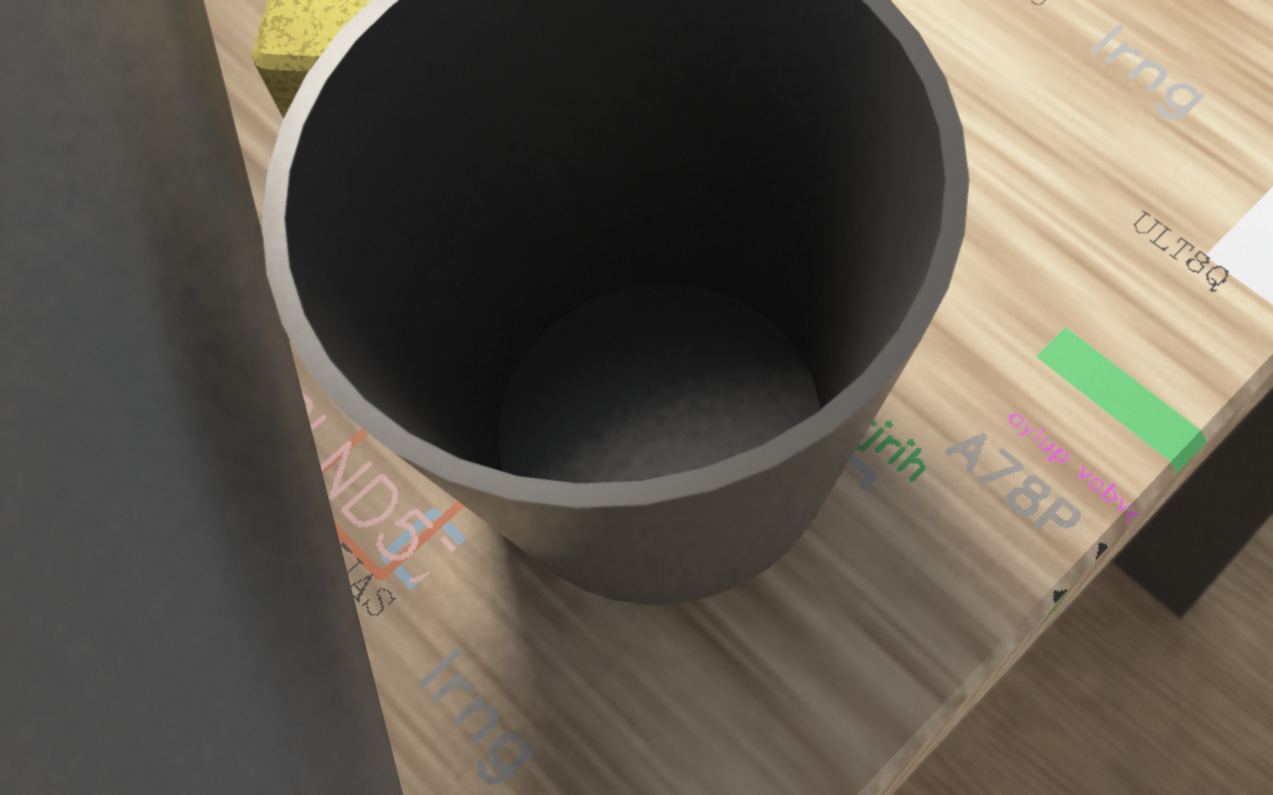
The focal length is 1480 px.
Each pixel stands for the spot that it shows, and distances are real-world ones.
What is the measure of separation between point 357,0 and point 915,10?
11.3 cm

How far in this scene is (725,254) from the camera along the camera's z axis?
266mm

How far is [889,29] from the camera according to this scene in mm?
197

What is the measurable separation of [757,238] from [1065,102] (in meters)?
0.08

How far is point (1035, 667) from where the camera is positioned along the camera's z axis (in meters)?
1.06

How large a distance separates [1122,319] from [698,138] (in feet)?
0.29

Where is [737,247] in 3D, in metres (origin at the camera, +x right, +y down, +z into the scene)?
(0.018, -0.027, 0.263)

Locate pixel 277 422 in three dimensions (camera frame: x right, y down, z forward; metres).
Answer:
(-0.060, 0.004, 0.247)

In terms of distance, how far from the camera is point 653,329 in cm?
27.4

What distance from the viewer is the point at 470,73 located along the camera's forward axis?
224 mm

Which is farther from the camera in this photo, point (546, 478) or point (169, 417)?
point (546, 478)

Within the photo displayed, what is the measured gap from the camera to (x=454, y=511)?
267 millimetres

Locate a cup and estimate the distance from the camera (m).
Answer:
(620, 261), 0.272 m

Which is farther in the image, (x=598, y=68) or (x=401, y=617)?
(x=401, y=617)

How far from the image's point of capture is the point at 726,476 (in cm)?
17.3

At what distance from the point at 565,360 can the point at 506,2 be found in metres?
0.08

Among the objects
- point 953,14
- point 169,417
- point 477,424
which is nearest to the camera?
point 169,417

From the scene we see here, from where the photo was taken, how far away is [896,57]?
0.651 ft
